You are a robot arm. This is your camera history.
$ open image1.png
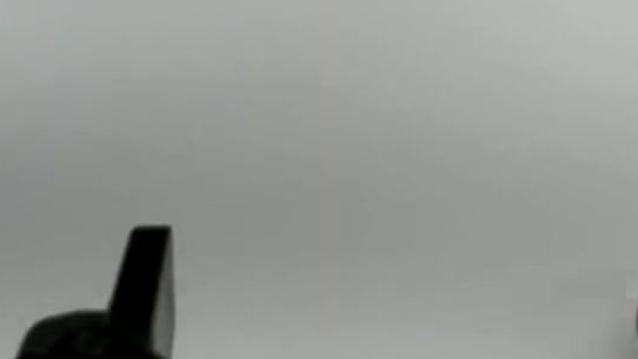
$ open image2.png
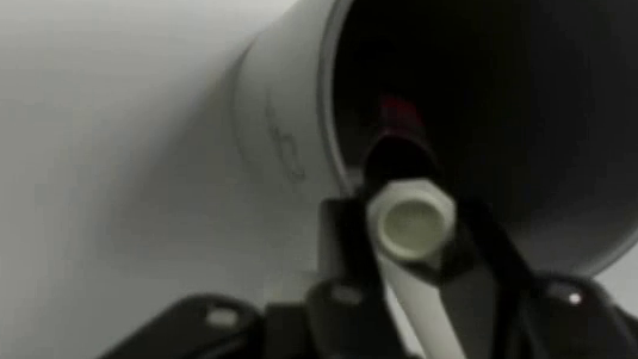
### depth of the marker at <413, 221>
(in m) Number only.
0.162

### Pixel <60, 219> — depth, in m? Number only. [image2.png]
0.281

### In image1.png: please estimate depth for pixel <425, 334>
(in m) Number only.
0.578

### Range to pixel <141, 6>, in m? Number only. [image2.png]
0.285

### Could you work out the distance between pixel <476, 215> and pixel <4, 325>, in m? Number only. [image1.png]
0.319

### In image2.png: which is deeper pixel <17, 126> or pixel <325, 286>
pixel <17, 126>

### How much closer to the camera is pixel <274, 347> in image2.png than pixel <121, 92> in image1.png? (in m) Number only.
0.386

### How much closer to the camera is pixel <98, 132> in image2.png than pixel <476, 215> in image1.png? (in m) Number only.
0.260

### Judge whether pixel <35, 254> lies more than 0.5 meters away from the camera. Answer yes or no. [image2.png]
No.

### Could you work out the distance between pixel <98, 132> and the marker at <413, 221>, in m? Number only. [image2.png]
0.153

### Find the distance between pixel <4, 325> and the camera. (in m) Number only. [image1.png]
0.578

